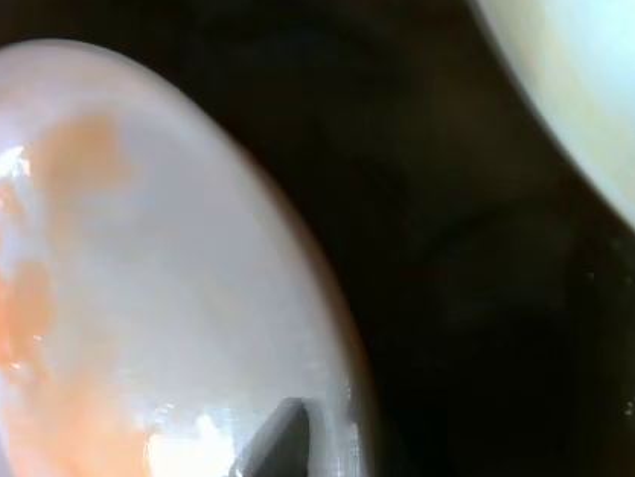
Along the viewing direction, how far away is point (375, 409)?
~9.6 cm.
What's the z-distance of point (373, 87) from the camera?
~9.8 cm.
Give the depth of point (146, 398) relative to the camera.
~12.3 cm.
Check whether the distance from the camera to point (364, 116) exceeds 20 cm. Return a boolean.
False
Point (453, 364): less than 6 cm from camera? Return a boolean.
False
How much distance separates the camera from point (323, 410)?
~9.8 cm.
